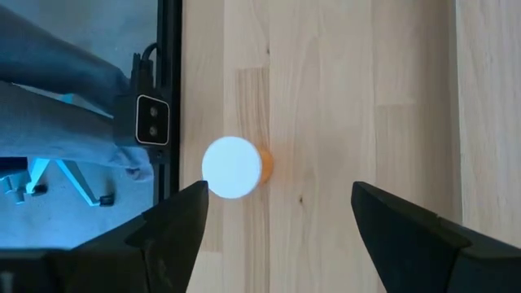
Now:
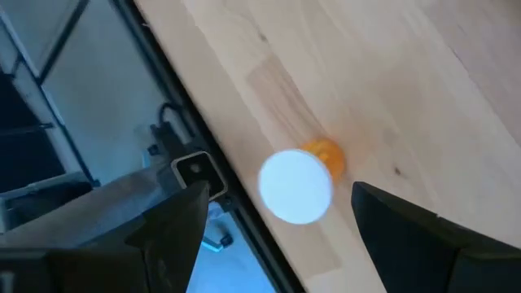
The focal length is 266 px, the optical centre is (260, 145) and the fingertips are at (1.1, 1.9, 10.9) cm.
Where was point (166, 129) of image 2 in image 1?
[147, 66]
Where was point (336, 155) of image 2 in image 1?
[268, 166]
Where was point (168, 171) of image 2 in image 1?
[128, 100]
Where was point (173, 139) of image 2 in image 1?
[148, 77]
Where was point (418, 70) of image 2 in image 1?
[350, 145]
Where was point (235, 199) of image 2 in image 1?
[167, 155]
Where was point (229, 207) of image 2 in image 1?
[157, 160]
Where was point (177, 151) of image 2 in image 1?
[145, 89]
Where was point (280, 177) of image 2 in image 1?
[226, 154]
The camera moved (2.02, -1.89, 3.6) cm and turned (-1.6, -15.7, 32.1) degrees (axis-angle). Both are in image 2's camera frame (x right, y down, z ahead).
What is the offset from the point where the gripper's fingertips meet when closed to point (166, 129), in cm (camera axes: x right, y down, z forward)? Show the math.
In image 1: (147, 66)
Lens distortion: small
With the camera's turn undone = (147, 66) rotated by (1.6, 15.7, -32.1) degrees = (198, 113)
Parallax in x = 198 - 166 = 32 px
Pixels from centre = 198 - 260 = -62 px
Depth = (focal length * move right - pixels from centre * move ahead) / parallax = (266 * 2.02 - (-62) * 3.6) / 32 = (537.32 - (-223.2)) / 32 = 760.52 / 32 = 23.8 cm
Right of the camera = (x - centre x) * depth / focal length = (166 - 260) * 23.8 / 266 = -8.4 cm
Down from the camera = (y - centre y) * depth / focal length = (129 - 145) * 23.8 / 266 = -1.4 cm
From the fingertips = (right, down, depth) - fingertips = (-8.4, -1.4, 23.8) - (1.1, 1.9, 10.9) = (-9.5, -3.3, 12.9) cm
Would the fingertips close on that exact spot? no
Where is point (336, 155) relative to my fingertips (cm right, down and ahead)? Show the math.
In image 1: (268, 166)
Lens distortion: small
With the camera's turn undone = (268, 166) rotated by (1.6, 15.7, -32.1) degrees = (348, 131)
Parallax in y = 131 - 155 = -24 px
Pixels from centre = 131 - 145 = -14 px
Depth = (focal length * move down - pixels from centre * move ahead) / parallax = (266 * (-1.89) - (-14) * 3.6) / (-24) = (-502.74 - (-50.4)) / (-24) = -452.34 / (-24) = 18.8 cm
Right of the camera = (x - centre x) * depth / focal length = (336 - 260) * 18.8 / 266 = 5.4 cm
Down from the camera = (y - centre y) * depth / focal length = (155 - 145) * 18.8 / 266 = 0.7 cm
From the fingertips = (right, down, depth) - fingertips = (5.4, 0.7, 18.8) - (1.1, 1.9, 10.9) = (4.3, -1.2, 7.9) cm
Would the fingertips close on that exact spot? no
